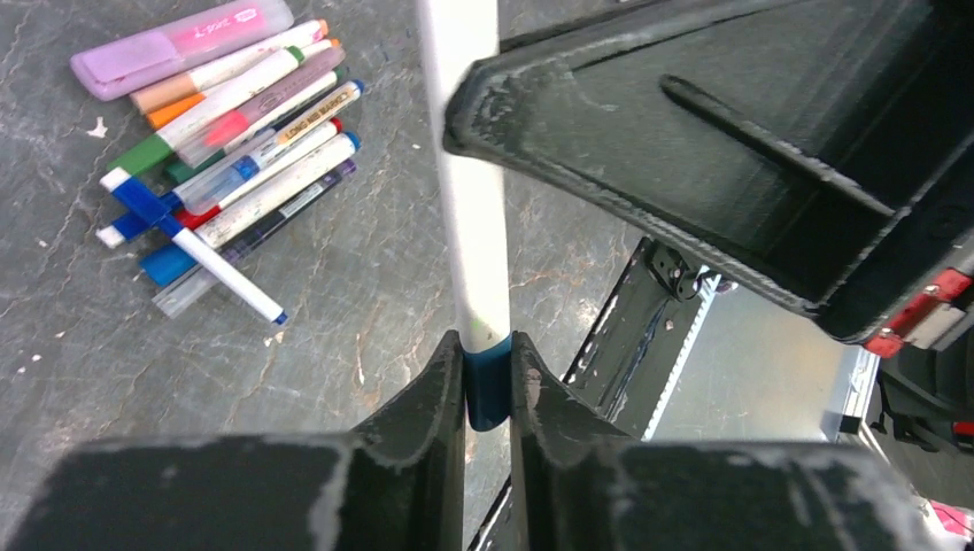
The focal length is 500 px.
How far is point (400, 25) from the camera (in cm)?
35.7
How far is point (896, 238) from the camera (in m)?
0.09
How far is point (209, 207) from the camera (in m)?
0.27
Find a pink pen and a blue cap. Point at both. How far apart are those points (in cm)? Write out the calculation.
Pink pen: pixel (144, 57), depth ≈ 25.3 cm
Blue cap: pixel (167, 263), depth ≈ 25.7 cm
Gap across the image ≈ 10.6 cm
Depth gap = 25.7 - 25.3 = 0.4 cm
Distance = sqrt(gap across the image^2 + depth gap^2) = sqrt(10.6^2 + 0.4^2) = 10.6 cm
